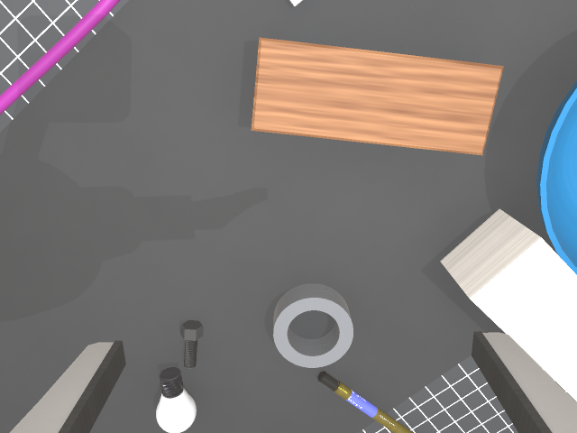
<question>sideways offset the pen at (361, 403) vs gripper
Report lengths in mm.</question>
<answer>Right 47mm.</answer>
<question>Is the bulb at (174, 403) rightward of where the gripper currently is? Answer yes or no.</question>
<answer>No.</answer>
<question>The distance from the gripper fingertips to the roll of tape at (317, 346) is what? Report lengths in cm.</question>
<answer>20.8cm.</answer>
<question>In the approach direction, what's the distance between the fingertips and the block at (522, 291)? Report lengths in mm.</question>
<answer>134mm.</answer>
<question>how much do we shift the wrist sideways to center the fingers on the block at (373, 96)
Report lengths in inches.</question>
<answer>Right 1.6in.</answer>
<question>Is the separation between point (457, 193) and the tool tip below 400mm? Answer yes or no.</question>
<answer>Yes.</answer>
